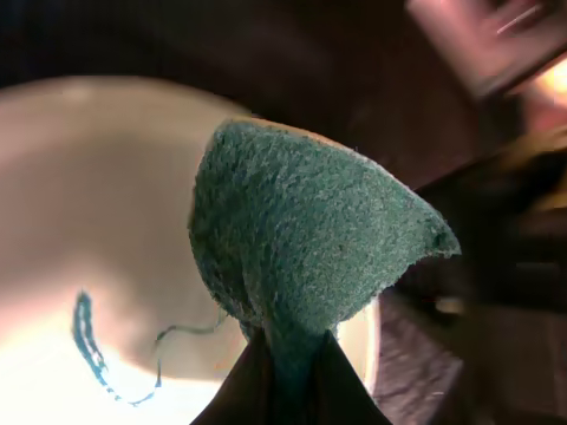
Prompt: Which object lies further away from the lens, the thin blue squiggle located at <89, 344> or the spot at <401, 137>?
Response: The spot at <401, 137>

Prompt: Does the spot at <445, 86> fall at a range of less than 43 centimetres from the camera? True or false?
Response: True

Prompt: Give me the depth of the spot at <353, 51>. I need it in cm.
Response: 19.3 centimetres

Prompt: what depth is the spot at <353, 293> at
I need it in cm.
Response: 9.3 centimetres

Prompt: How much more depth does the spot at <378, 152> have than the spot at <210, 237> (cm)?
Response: 9.8 centimetres

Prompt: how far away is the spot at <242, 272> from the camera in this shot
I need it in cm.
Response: 9.6 centimetres

